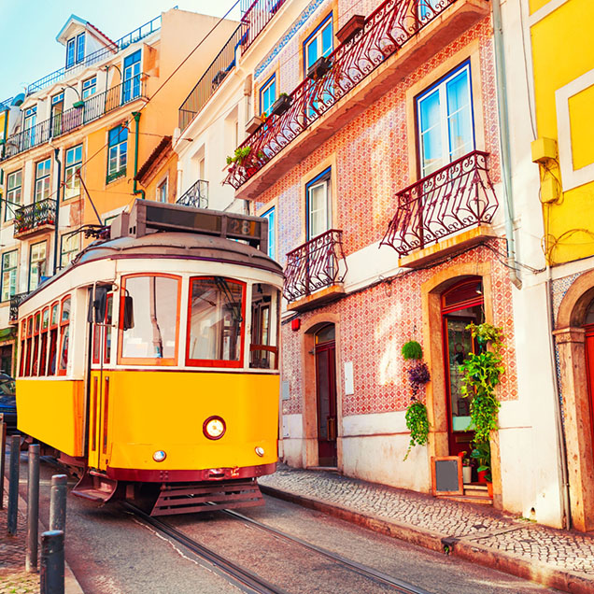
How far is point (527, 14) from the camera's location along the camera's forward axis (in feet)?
27.3

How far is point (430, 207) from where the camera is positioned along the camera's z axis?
9594mm

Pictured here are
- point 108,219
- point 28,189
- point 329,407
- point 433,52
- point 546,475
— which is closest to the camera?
point 546,475

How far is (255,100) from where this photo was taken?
17.0 meters

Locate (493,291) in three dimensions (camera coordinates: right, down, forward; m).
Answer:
(2.43, -0.06, 8.66)

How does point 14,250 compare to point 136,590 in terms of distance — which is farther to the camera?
point 14,250

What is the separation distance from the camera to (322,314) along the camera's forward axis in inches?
507

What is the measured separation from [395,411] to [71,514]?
4.76 meters

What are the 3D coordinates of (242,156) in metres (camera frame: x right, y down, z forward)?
(-1.21, -3.13, 15.57)

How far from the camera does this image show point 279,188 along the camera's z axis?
596 inches

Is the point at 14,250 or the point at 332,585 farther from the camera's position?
the point at 14,250

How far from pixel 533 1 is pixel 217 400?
592 centimetres

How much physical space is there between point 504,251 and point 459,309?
1496 mm

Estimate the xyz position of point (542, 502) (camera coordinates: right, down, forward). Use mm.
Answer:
(2597, 2172, 7418)

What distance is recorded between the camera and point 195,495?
741 centimetres

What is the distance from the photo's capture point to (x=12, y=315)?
97.2 ft

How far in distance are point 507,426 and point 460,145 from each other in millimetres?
3827

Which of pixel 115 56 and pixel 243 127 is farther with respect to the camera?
pixel 115 56

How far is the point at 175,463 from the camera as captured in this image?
712 centimetres

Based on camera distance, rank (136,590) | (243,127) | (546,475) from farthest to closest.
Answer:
(243,127)
(546,475)
(136,590)

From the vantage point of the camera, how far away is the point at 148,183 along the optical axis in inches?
1020

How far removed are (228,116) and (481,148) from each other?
35.7ft

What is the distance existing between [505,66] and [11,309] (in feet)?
85.8
